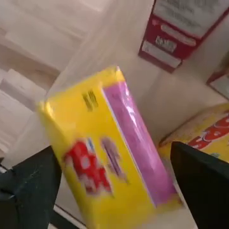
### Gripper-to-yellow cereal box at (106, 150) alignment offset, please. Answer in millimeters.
8 mm left / 13 mm up.

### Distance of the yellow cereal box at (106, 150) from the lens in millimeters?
~84 mm.

